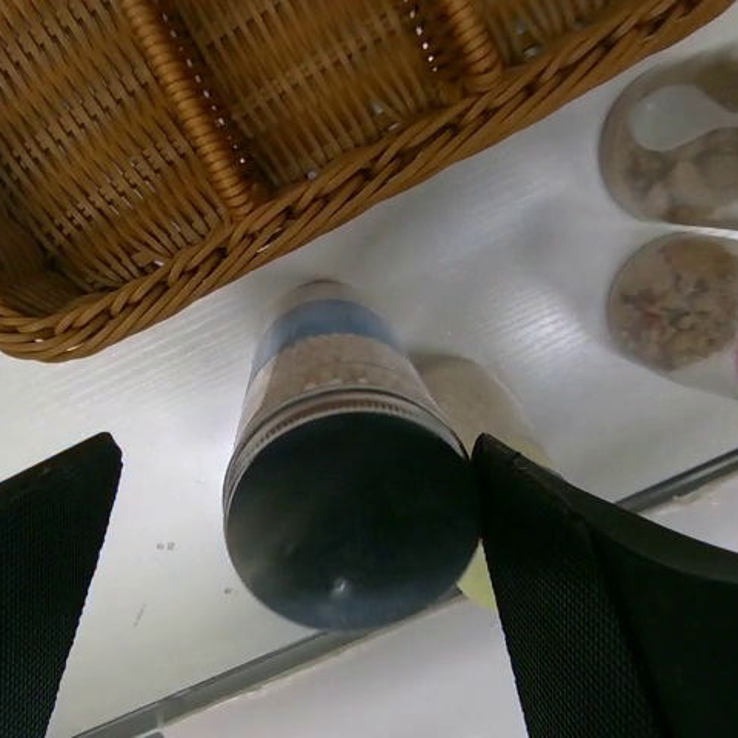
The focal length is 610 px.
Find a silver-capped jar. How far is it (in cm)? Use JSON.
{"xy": [346, 491], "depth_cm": 12.6}
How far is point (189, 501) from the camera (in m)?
0.293
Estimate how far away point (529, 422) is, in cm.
28.7
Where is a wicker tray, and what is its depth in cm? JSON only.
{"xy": [56, 183], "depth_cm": 24.0}
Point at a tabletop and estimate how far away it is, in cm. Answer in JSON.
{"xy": [8, 415], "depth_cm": 27.6}
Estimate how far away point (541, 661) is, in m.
0.101
